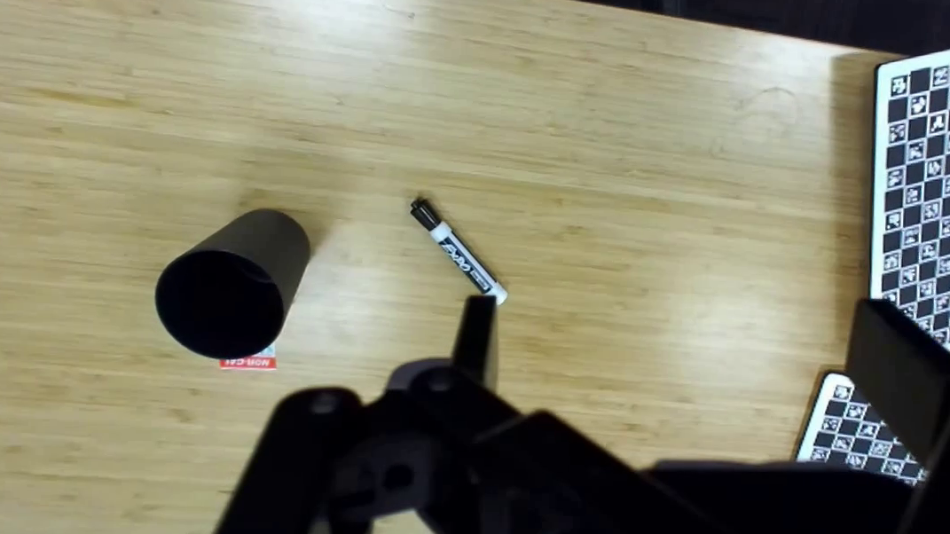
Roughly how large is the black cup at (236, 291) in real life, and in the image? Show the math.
Physical size ≈ 12.3 cm
Edges: (172, 335), (308, 244)
Apparent size = √((308 - 172)² + (335 - 244)²) = 164 px
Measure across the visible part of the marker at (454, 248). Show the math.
Physical size ≈ 12.3 cm
Edges: (414, 202), (503, 302)
Apparent size = √((503 - 414)² + (302 - 202)²) = 134 px
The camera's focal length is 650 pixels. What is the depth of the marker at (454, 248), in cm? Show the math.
Depth = focal length × physical size / apparent size = 650 × 12.3 / 134 = 59.7 cm
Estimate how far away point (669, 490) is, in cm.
8.2
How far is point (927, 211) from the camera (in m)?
0.559
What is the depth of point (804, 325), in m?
0.655
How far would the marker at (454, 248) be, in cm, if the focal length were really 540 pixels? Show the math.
Depth = focal length × physical size / apparent size = 540 × 12.3 / 134 = 49.6 cm
